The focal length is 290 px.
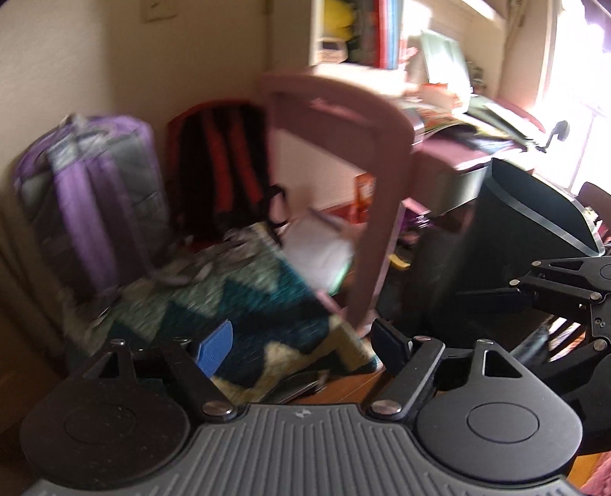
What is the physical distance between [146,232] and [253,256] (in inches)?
10.66

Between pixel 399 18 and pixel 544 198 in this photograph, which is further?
pixel 399 18

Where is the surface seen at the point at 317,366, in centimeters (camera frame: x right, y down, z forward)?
(3.0, 28.5, 65.3)

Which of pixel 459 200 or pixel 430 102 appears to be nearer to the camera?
pixel 459 200

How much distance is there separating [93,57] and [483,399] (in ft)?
2.527

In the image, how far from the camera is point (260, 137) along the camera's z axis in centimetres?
69.1

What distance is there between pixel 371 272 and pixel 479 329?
0.799ft

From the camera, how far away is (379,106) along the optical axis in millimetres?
390

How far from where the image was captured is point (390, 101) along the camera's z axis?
1.246 ft

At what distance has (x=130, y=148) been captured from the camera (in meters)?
0.436

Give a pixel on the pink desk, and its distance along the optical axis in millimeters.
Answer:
(451, 152), 394 millimeters

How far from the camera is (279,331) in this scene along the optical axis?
54.9 centimetres

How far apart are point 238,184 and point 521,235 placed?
616 mm

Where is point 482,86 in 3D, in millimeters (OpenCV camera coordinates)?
(827, -757, 998)

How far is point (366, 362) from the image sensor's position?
66.1 cm

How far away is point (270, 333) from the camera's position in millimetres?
546

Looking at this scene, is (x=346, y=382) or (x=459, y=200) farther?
(x=346, y=382)

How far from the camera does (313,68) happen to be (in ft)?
1.741
